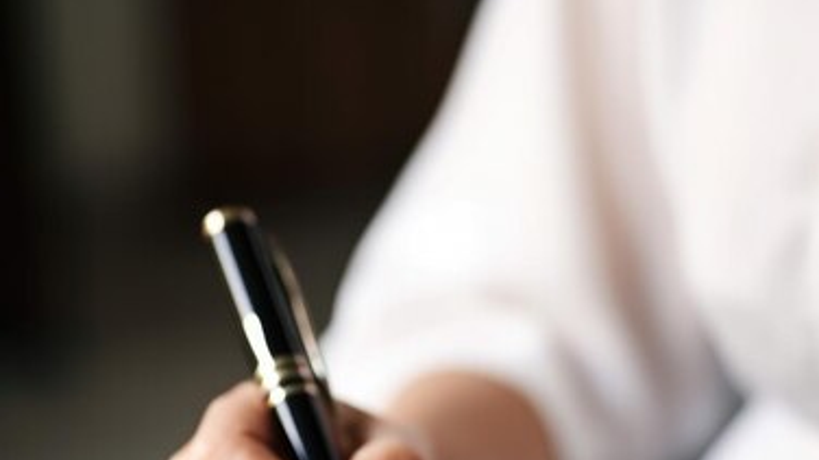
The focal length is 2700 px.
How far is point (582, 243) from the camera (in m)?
0.83
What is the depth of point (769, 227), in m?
0.77
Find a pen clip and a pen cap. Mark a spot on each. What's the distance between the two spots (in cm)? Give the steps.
Pen clip: pixel (303, 323), depth ≈ 71.5 cm
Pen cap: pixel (253, 282), depth ≈ 69.5 cm
Offset in the image plane ≈ 1.5 cm
Depth offset = 71.5 - 69.5 = 2.0 cm
Total distance = √(offset in the image plane² + depth offset²) = √(1.5² + 2.0²) = 2.5 cm
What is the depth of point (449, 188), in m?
0.87
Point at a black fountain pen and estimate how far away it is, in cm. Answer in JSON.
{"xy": [282, 356], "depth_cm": 68.8}
